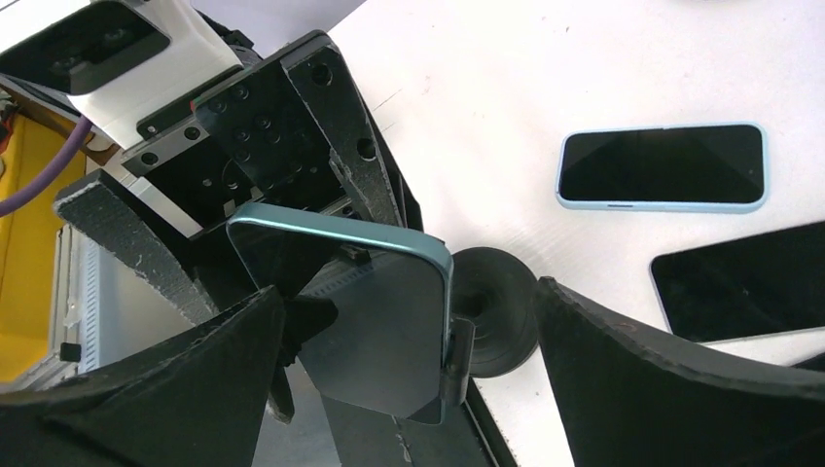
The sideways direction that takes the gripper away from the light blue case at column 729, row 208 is left.
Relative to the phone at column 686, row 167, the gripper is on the left.
